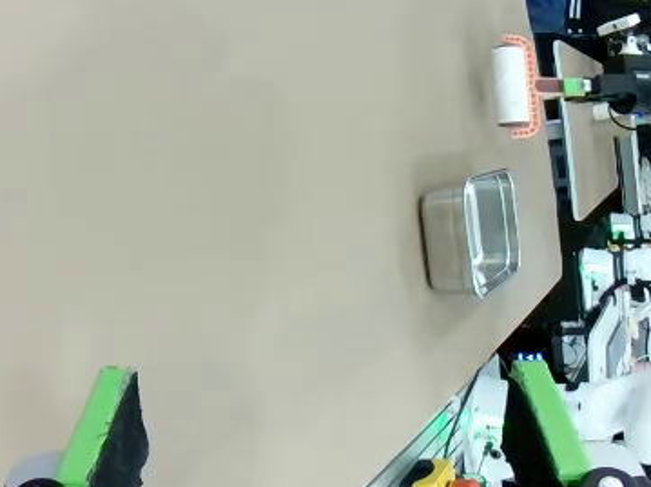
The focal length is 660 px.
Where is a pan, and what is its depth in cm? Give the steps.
Position in the image: (472, 232)
Edge pixels: (464, 181), (477, 298)
Size in pixels = sqrt((477 - 464)^2 + (298 - 181)^2) = 118 px
Physical size ≈ 11.8 cm
Depth = focal length * physical size / size in pixels = 660 * 11.8 / 118 = 66.0 cm
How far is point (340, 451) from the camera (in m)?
0.508
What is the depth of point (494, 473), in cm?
112.8
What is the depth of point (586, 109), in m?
2.310
